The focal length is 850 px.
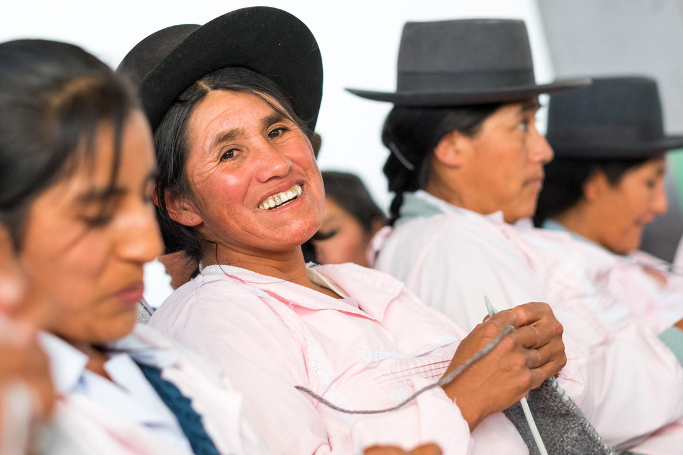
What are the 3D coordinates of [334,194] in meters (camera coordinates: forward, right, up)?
(3.41, -0.03, 0.13)

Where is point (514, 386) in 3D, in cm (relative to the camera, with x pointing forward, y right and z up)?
(179, 36, -33)

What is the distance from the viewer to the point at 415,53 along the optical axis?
2903 mm

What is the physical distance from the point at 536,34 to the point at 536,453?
336cm

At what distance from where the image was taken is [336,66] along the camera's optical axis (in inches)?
156

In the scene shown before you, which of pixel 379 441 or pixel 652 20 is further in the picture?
pixel 652 20

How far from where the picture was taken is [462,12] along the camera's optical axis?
176 inches

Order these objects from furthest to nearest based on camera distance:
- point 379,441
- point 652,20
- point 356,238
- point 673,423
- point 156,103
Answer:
point 652,20 → point 356,238 → point 673,423 → point 156,103 → point 379,441

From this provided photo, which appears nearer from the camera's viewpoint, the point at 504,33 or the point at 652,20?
the point at 504,33

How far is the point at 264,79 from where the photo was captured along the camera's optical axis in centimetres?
214

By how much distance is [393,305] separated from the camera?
2110 millimetres

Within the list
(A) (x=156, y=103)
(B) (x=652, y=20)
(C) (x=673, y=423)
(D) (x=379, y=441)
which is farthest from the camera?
(B) (x=652, y=20)

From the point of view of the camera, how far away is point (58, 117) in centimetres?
109

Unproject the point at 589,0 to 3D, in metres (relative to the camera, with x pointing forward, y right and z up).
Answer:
(4.91, 1.41, 1.29)

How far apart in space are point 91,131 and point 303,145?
101 centimetres

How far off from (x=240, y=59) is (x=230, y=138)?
23 cm

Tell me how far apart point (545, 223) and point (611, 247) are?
30cm

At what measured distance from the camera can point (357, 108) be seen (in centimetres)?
407

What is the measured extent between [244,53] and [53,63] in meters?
0.96

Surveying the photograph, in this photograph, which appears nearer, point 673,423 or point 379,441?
point 379,441

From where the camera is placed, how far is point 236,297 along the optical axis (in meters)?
1.81

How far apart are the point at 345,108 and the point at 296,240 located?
2.12 meters

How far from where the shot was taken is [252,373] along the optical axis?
160 centimetres
